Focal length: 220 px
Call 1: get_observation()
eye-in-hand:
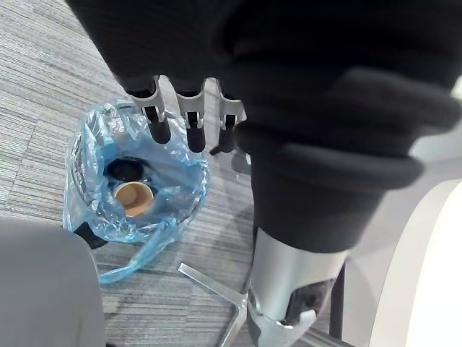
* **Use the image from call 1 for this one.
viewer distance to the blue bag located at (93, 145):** 32.5 cm
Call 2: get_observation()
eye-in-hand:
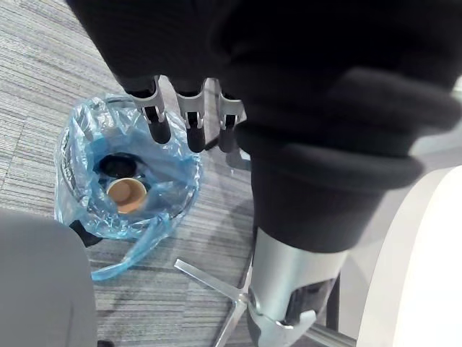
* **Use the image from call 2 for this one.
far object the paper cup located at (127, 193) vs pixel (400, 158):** the paper cup located at (127, 193)
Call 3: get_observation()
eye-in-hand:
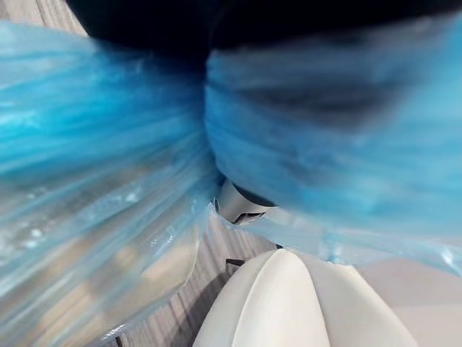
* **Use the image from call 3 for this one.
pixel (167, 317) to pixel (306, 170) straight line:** 79.0 cm
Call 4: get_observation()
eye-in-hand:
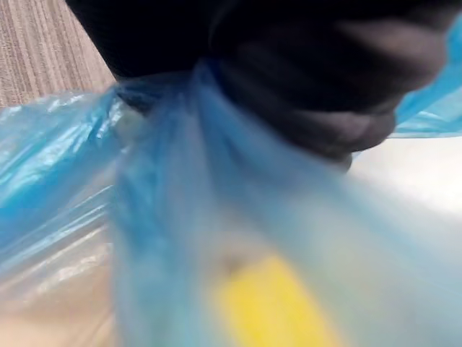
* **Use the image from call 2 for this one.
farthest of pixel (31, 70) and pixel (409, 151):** pixel (31, 70)
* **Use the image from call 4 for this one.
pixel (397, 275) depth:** 13.6 cm
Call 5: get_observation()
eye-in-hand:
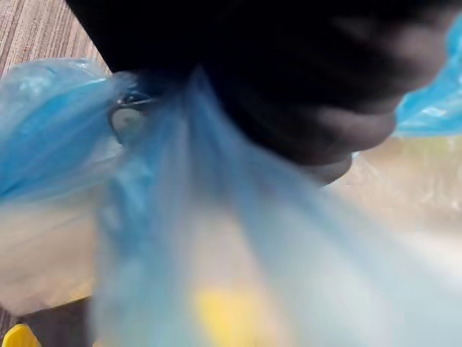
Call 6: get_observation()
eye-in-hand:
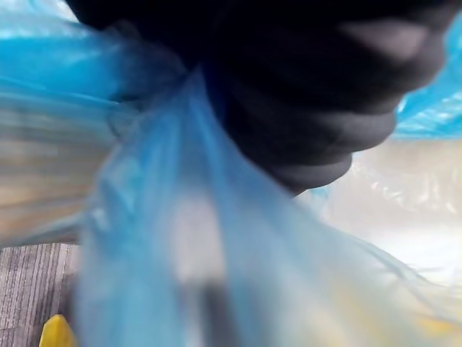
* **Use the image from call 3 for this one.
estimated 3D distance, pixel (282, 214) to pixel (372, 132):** 5.8 cm
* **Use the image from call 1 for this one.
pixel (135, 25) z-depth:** 5.7 cm
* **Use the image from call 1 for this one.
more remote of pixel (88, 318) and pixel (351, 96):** pixel (88, 318)
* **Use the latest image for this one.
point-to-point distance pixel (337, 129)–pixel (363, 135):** 1.0 cm
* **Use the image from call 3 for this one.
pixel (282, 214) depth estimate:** 11.7 cm
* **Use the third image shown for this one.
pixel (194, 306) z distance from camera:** 79.4 cm
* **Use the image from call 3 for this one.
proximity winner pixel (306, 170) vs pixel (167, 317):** pixel (306, 170)
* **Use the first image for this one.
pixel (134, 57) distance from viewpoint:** 6.9 cm
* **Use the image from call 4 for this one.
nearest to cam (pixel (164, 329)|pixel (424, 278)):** pixel (164, 329)
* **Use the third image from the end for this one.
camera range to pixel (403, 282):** 13.6 cm
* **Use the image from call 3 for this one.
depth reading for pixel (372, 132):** 7.7 cm
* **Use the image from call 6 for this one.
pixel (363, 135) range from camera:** 6.7 cm
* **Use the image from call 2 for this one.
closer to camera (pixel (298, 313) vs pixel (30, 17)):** pixel (298, 313)
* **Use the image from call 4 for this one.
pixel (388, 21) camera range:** 7.6 cm
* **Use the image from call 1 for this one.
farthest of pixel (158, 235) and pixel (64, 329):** pixel (158, 235)
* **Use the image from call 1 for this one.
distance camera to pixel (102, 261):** 52.3 cm
